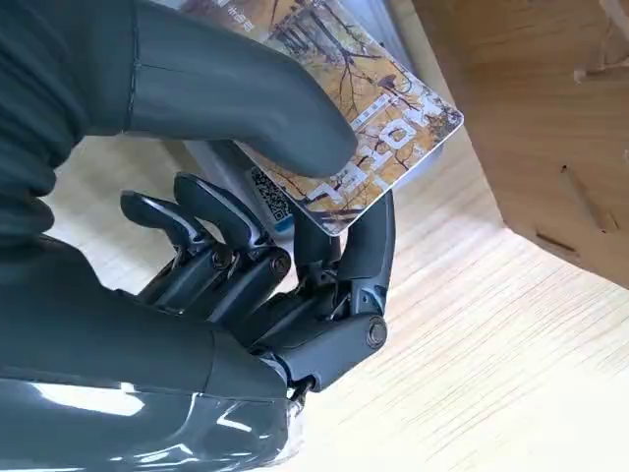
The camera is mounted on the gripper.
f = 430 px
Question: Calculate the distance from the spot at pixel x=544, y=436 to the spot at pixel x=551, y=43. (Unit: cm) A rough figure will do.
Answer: about 28 cm

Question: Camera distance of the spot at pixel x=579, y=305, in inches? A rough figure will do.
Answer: about 10 in

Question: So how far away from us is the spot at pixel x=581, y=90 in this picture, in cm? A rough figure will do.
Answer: about 11 cm

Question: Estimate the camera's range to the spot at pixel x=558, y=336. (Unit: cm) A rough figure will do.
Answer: about 25 cm

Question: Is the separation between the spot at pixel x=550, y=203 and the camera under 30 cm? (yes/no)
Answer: yes

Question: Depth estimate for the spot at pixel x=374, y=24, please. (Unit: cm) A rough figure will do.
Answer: about 17 cm

